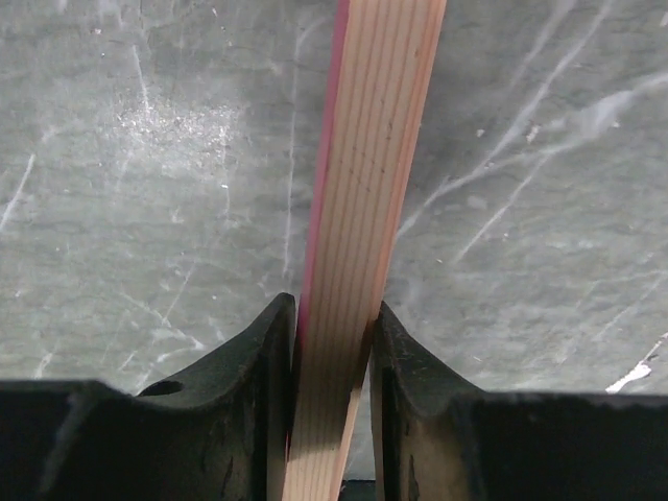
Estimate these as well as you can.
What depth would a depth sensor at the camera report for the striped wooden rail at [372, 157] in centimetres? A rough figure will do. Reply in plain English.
From where the picture was taken, the striped wooden rail at [372, 157] is about 9 centimeters away.
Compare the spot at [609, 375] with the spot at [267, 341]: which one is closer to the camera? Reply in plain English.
Of the spot at [267, 341] and the spot at [609, 375], the one nearer the lens is the spot at [267, 341].
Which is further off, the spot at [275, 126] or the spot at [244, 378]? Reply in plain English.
Depth comparison of the spot at [275, 126] and the spot at [244, 378]: the farther is the spot at [275, 126].
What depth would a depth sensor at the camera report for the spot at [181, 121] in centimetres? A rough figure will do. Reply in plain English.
The depth at the spot at [181, 121] is 15 centimeters.
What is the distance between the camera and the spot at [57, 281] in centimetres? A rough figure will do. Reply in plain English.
Along the camera's viewing axis, the spot at [57, 281] is 18 centimeters out.
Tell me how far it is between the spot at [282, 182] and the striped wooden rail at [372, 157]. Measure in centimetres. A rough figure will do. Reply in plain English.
Taking depth into account, the spot at [282, 182] and the striped wooden rail at [372, 157] are 8 centimeters apart.
